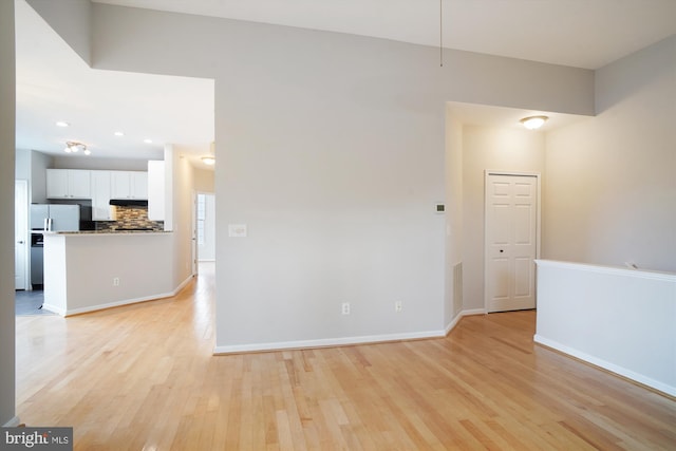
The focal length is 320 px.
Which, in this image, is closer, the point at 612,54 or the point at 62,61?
the point at 62,61

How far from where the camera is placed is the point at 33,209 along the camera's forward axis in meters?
6.27

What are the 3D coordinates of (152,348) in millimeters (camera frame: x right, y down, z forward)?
(-1951, 1289, 3373)

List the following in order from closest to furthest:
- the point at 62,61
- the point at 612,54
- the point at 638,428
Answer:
the point at 638,428 < the point at 62,61 < the point at 612,54

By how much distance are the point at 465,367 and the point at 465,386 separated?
1.24ft

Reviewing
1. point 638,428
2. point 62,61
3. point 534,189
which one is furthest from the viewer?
point 534,189

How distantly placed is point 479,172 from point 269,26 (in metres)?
3.33

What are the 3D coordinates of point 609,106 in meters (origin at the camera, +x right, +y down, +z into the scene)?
(3.52, -1.54, 4.15)

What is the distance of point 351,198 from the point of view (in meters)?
3.51

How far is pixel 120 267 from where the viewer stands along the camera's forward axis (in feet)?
16.8

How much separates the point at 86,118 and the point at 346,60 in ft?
12.6

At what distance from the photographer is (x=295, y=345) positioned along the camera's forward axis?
3.35 m

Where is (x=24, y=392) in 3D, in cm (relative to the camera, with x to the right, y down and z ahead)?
(-239, 128, 245)

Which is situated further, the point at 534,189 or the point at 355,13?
the point at 534,189

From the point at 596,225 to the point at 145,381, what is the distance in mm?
5501

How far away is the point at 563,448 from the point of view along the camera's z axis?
6.11ft

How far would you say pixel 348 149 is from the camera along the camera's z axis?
349cm

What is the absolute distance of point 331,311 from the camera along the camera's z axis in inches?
136

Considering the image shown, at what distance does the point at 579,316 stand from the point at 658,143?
2.28m

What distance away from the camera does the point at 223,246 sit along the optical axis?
3.23 m

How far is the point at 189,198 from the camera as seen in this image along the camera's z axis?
7191 millimetres

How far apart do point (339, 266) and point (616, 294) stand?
8.37 ft

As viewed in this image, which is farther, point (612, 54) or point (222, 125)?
point (612, 54)
